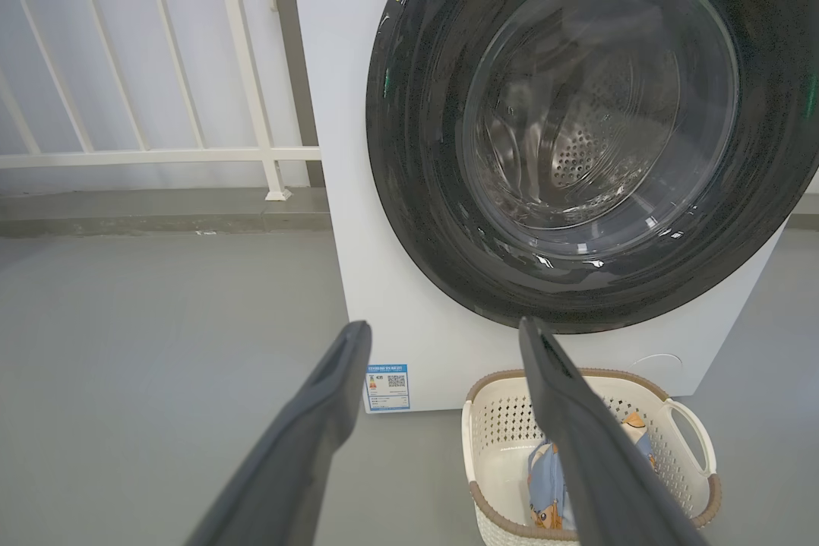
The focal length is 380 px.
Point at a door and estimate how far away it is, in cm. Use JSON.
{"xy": [426, 228], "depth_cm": 41.0}
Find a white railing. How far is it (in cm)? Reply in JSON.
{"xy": [145, 155], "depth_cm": 107.8}
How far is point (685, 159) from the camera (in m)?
0.444
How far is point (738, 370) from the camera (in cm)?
73.4
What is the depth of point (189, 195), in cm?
120.1
